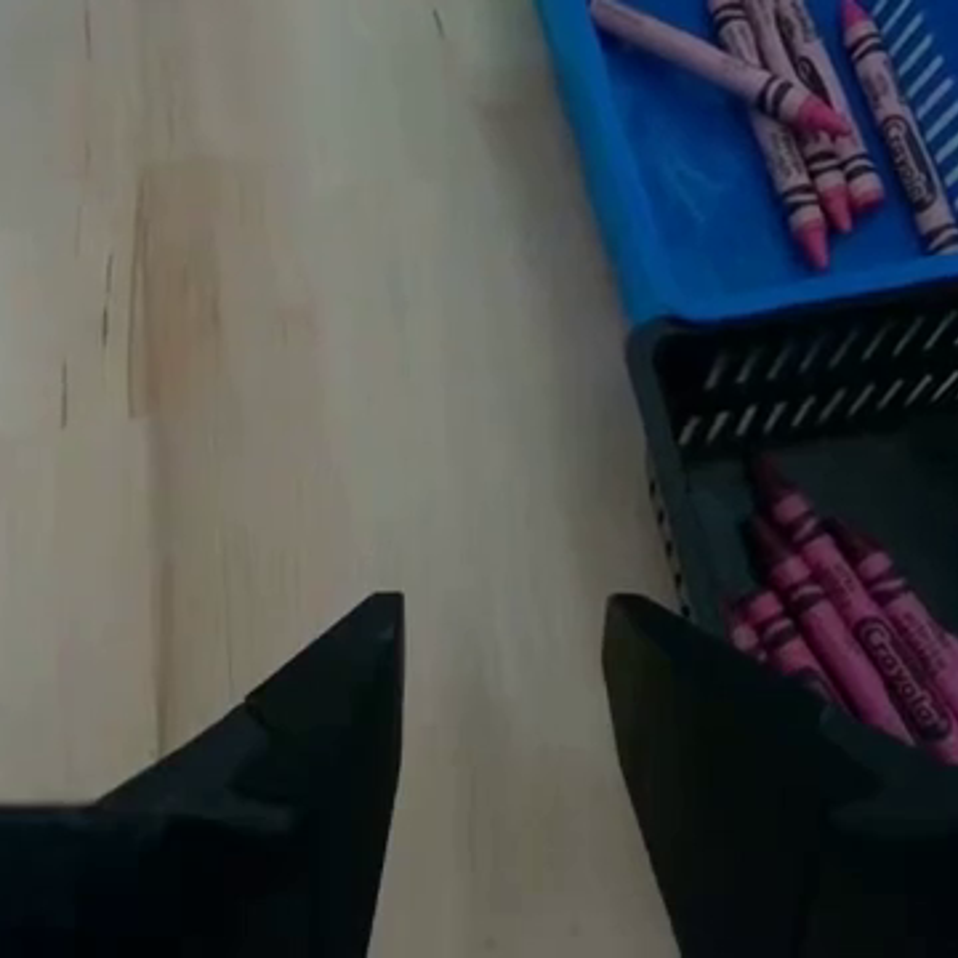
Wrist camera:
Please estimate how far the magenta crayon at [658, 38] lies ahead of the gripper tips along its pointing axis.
about 16.1 cm
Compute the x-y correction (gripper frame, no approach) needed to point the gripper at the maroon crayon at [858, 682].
right: 8.0 cm / down: 4.8 cm
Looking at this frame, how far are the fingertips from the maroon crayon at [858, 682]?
about 11.3 cm
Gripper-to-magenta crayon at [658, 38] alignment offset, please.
right: 4.7 cm / up: 9.0 cm
